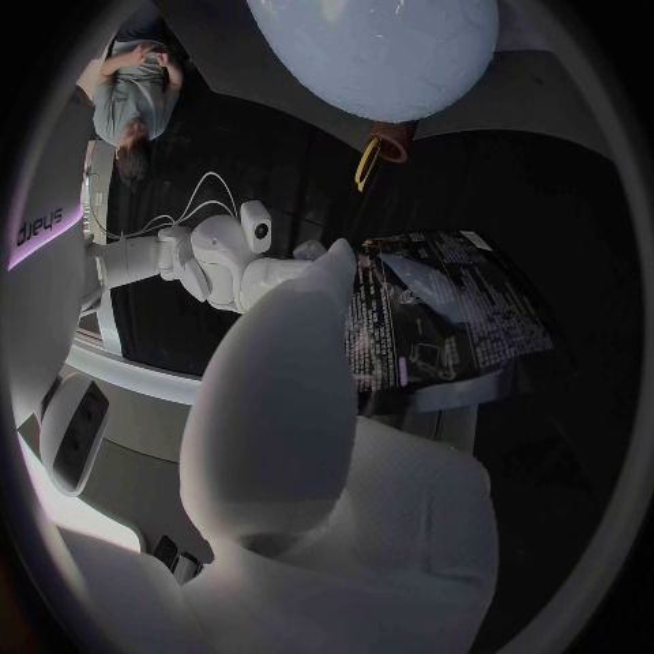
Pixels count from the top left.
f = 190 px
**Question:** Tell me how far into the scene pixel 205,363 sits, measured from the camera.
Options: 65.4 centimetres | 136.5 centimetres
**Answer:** 136.5 centimetres

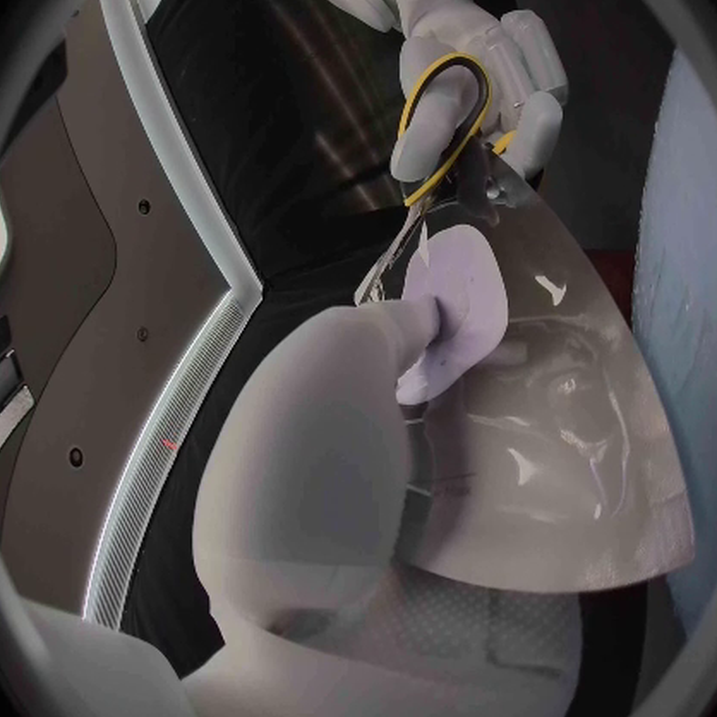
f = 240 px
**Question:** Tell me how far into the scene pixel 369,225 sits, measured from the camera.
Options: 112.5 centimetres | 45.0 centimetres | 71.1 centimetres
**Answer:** 112.5 centimetres

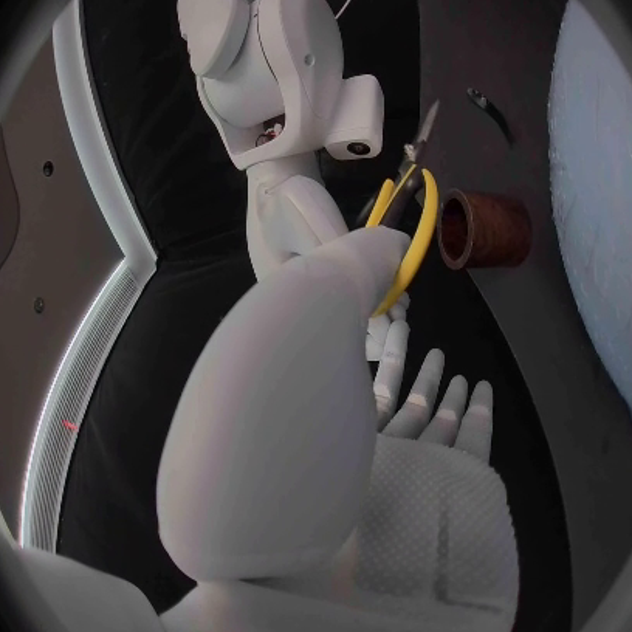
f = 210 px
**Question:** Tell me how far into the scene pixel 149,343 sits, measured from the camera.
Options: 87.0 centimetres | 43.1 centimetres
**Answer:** 87.0 centimetres

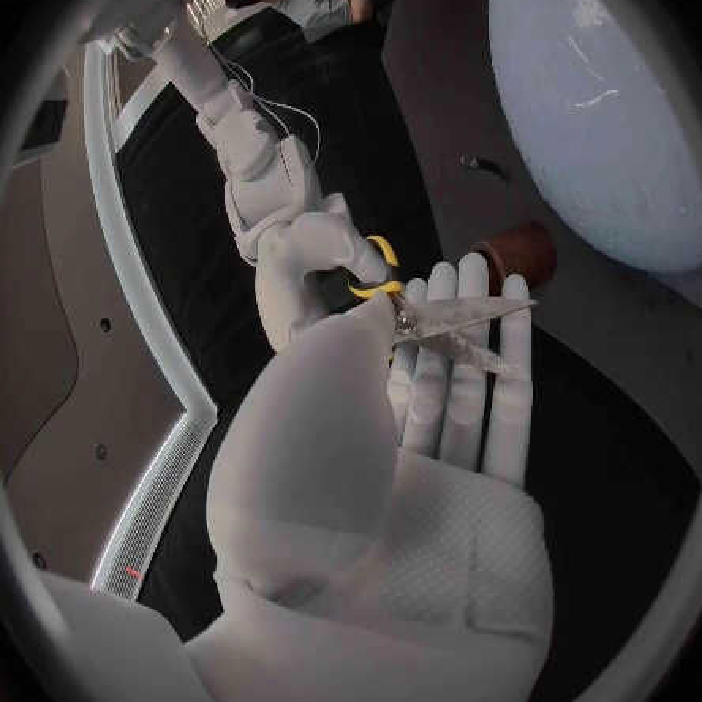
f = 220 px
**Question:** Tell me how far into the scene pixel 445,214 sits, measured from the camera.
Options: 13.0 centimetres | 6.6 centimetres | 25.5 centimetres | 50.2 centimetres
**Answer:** 50.2 centimetres

